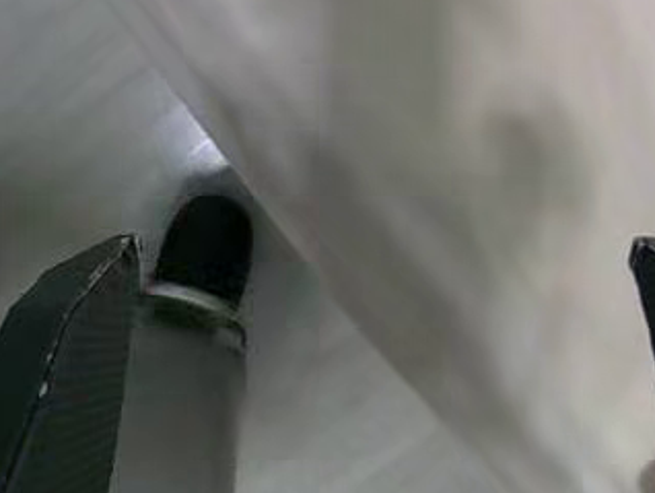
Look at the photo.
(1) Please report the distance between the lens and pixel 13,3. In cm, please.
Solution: 61.1
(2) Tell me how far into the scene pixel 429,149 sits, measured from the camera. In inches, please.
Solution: 9.4
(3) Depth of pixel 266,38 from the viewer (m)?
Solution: 0.239
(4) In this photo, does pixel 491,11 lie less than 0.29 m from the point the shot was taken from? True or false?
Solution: true
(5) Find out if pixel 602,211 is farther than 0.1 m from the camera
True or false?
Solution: true
